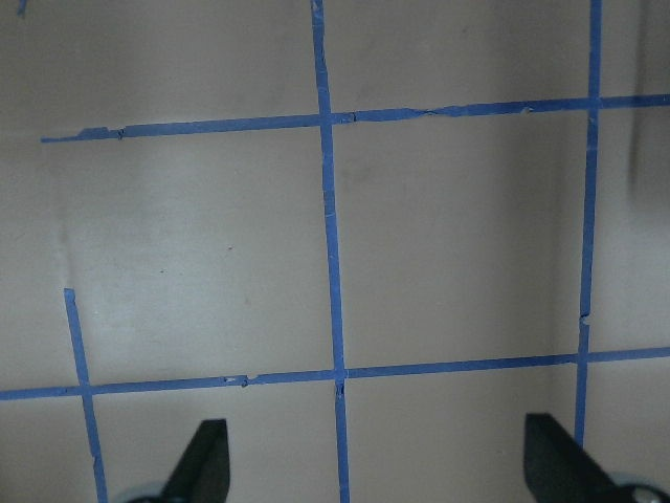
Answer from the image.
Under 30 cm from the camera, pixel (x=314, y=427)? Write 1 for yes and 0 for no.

0

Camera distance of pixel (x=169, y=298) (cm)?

roughly 45 cm

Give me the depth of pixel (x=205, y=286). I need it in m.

roughly 0.45 m

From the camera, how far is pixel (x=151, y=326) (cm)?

roughly 46 cm

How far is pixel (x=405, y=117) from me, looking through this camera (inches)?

roughly 17 in

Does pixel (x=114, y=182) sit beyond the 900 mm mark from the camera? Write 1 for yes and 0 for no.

0

